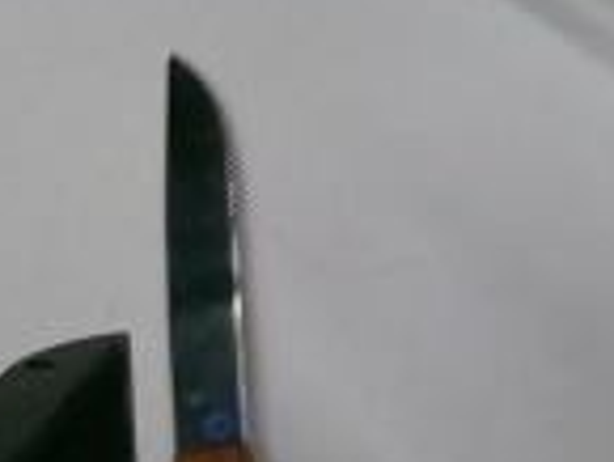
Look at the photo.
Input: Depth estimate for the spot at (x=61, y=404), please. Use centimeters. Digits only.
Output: 8.0
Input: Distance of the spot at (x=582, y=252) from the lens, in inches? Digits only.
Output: 6.9
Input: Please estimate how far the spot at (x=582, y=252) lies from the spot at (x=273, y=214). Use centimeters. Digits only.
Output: 6.4
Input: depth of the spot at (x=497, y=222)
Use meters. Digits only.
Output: 0.183
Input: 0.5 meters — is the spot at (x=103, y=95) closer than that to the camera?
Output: yes
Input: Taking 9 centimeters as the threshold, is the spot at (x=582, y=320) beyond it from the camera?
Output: yes
